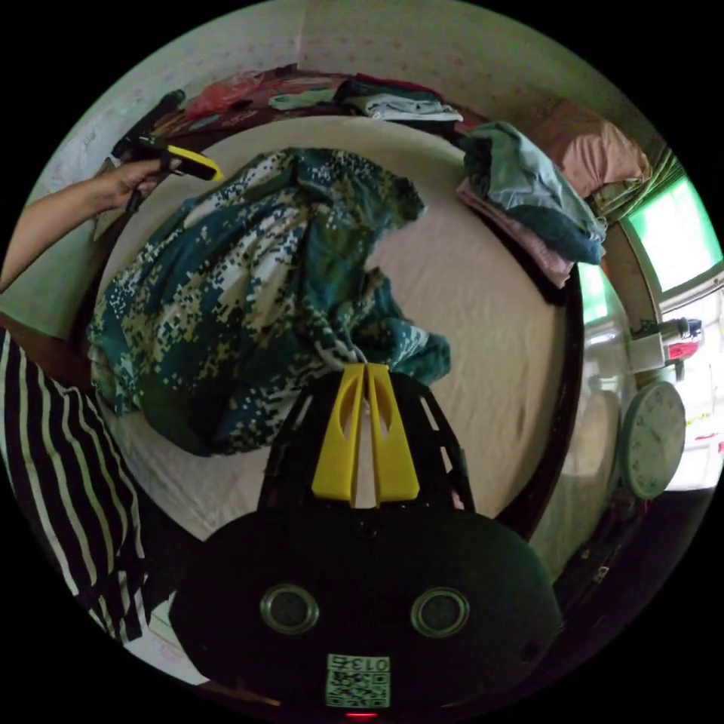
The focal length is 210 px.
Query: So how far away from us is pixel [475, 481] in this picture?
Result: Pixel [475, 481] sits about 9.9 in away.
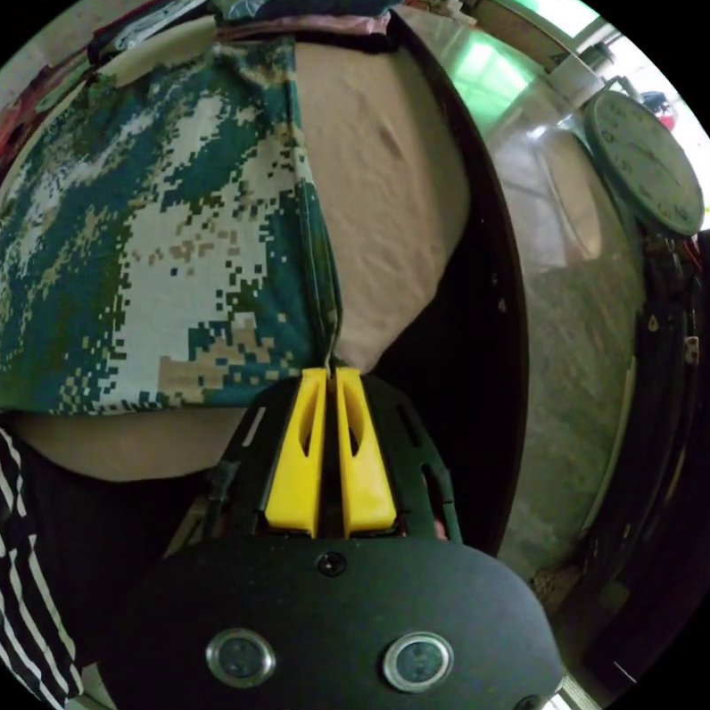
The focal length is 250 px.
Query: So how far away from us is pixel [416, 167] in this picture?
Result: Pixel [416, 167] sits about 9.3 in away.
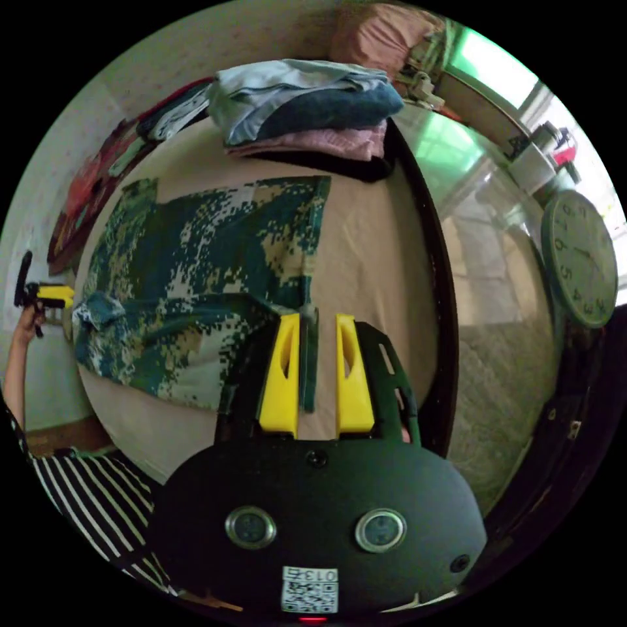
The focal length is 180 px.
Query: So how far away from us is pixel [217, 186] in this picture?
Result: Pixel [217, 186] sits about 10.8 in away.
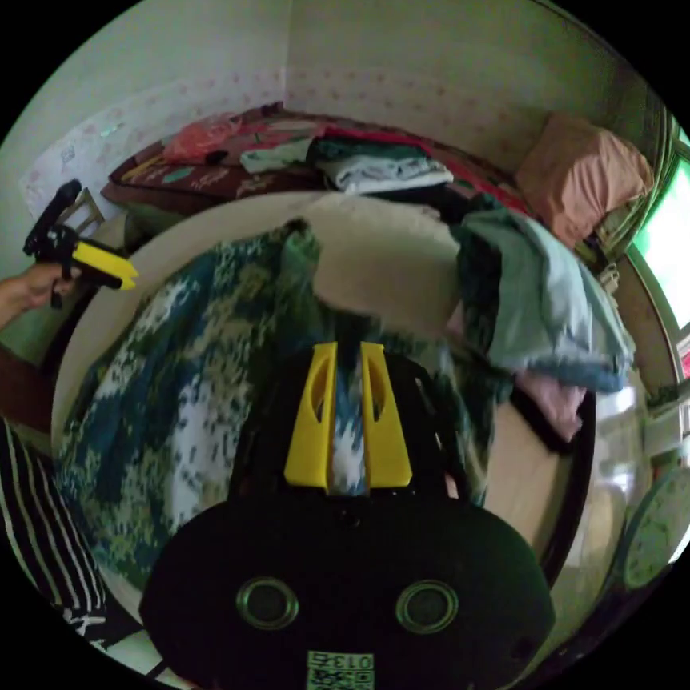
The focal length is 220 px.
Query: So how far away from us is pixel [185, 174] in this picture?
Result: Pixel [185, 174] sits about 28.2 in away.
